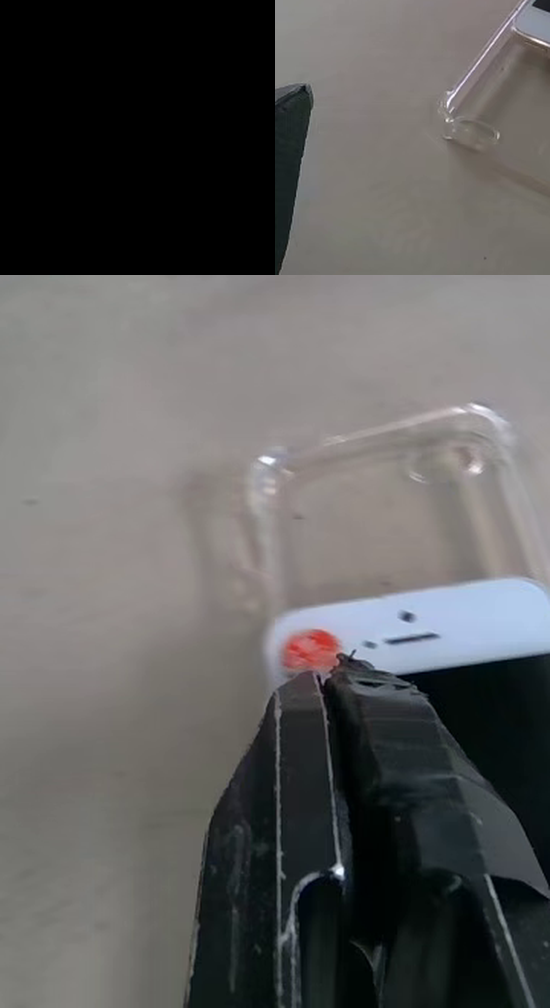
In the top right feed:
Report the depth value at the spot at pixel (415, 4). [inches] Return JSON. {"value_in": 8.6}
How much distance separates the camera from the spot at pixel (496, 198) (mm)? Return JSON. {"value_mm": 167}
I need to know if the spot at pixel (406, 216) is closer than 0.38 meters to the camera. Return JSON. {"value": true}
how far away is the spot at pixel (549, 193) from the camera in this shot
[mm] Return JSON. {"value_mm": 166}
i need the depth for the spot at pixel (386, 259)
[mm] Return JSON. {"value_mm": 155}
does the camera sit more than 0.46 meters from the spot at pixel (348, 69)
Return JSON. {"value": false}
